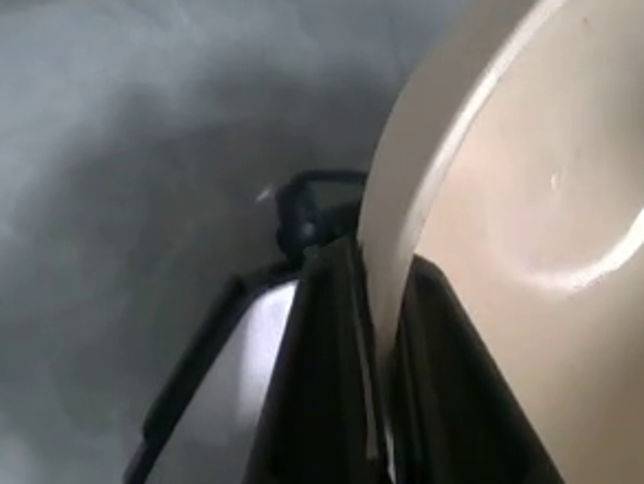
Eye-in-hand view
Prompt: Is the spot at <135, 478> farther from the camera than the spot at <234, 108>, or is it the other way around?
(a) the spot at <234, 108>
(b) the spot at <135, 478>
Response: (a)

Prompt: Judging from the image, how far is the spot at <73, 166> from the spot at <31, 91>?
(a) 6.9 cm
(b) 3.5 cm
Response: (a)

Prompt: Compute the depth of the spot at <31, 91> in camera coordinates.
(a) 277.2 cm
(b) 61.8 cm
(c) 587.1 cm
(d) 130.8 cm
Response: (b)

